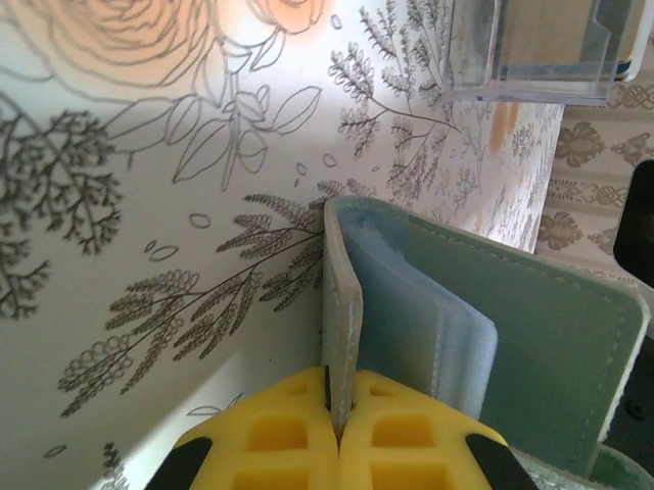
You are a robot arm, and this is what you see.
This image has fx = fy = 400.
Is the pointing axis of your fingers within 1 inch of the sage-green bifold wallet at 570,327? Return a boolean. false
